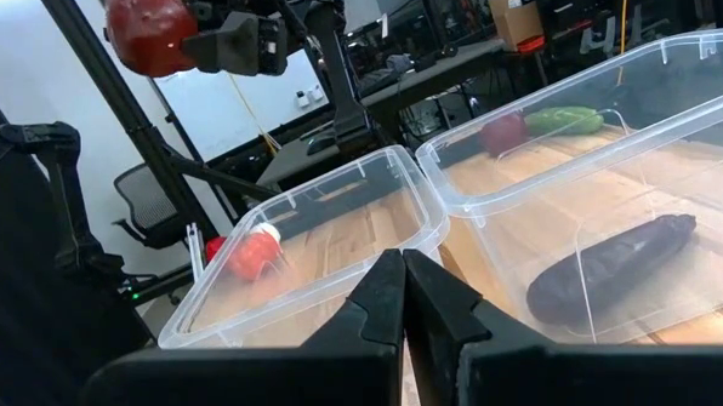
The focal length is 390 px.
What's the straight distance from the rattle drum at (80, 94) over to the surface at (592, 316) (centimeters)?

No rattle drum in view

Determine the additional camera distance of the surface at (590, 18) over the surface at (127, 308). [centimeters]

119.2

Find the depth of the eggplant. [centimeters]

23.3

